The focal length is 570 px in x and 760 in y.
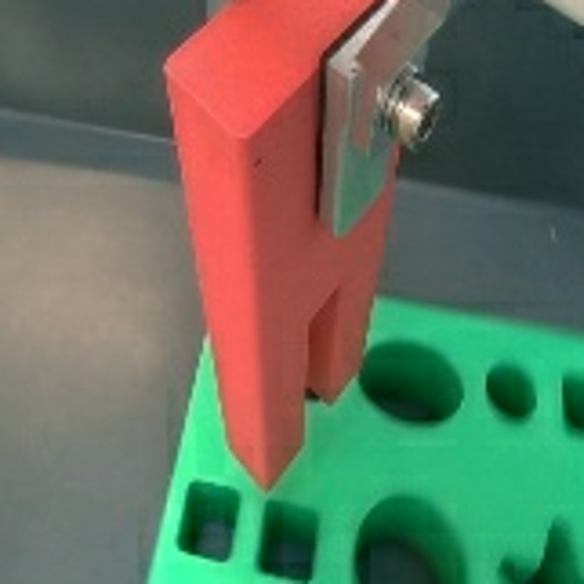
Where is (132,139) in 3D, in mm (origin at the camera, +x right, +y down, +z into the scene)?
(-130, -93, 454)

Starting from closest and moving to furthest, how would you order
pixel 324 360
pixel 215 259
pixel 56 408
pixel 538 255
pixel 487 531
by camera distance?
pixel 215 259
pixel 324 360
pixel 487 531
pixel 56 408
pixel 538 255

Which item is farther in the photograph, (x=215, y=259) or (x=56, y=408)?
(x=56, y=408)

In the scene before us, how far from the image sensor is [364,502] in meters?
0.277

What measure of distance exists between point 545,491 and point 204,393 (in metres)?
0.174

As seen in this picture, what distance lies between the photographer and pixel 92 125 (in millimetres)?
459

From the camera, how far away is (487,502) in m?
0.276

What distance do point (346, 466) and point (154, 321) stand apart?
0.527 ft

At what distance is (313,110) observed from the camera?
118 millimetres

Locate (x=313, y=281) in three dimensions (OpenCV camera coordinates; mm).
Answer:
(6, -2, 161)

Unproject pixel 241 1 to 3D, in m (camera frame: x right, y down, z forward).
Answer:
(-0.011, -0.047, 0.119)

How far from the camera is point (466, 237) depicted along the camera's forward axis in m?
0.409

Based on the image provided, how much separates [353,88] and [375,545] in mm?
245

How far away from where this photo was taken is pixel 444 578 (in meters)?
0.295

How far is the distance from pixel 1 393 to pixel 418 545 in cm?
26.4

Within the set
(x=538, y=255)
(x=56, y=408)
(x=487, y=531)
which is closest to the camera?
(x=487, y=531)

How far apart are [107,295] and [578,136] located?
333mm

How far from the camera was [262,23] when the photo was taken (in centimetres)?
11.6

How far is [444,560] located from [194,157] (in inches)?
9.12

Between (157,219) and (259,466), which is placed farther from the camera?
(157,219)

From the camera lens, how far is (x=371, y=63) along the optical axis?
11.1 centimetres

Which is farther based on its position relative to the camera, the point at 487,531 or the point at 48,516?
the point at 48,516

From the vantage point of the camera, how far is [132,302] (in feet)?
1.265
